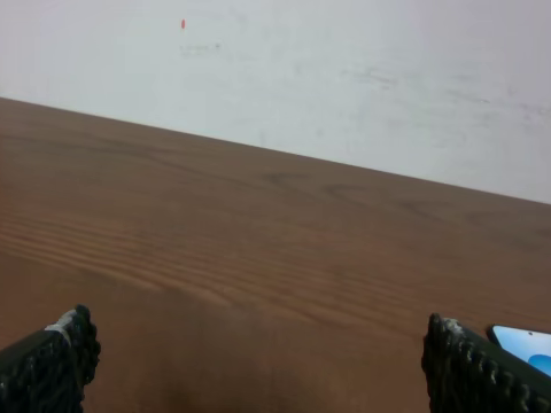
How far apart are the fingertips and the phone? 343 mm
